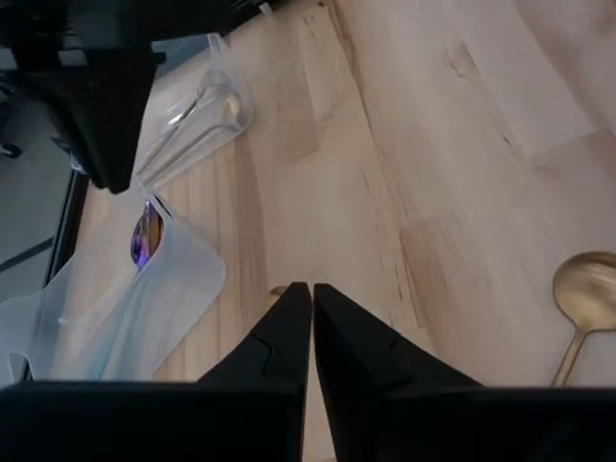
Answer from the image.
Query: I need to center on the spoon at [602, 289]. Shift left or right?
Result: Right, judging by the image.
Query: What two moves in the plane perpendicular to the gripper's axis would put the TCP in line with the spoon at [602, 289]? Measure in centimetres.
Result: It's 15.5 cm right and 4.2 cm down in the gripper's frame.
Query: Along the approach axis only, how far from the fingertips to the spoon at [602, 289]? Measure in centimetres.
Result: The spoon at [602, 289] is 9.2 cm ahead.
